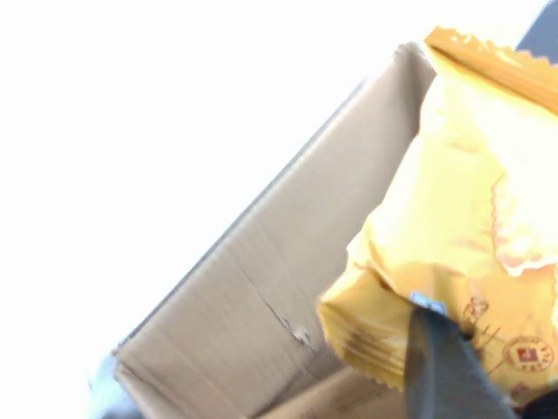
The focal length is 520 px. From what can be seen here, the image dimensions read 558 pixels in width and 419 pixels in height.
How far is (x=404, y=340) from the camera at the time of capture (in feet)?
0.351

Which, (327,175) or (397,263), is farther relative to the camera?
(327,175)

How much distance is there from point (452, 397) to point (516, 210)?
43 millimetres

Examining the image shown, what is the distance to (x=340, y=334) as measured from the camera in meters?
0.119

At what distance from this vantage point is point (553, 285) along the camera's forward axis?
0.097 metres

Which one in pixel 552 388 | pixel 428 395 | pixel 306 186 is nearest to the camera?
pixel 428 395

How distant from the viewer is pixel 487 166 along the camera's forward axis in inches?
4.28

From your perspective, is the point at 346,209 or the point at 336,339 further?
the point at 346,209

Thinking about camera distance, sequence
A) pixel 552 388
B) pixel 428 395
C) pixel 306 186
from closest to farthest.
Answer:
pixel 428 395 → pixel 552 388 → pixel 306 186

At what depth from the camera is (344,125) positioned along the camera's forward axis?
36.0 cm

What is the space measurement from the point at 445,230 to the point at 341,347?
3.6 centimetres

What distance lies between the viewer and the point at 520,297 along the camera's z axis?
0.326 feet

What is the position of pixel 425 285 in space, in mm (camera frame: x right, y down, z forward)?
(30, 14, 106)

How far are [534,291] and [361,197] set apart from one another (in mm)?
299

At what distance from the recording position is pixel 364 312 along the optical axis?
0.115 m

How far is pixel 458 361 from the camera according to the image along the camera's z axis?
0.283ft

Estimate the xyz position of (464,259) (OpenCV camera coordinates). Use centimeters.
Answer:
(3.7, 0.8, 10.3)

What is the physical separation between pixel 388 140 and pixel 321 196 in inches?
3.04

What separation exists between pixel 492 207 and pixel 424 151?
18 mm

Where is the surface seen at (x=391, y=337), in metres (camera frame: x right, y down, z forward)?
(0.025, 0.026, 0.115)

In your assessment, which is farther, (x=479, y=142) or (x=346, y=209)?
(x=346, y=209)

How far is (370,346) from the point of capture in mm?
118

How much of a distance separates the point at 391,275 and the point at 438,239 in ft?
0.039
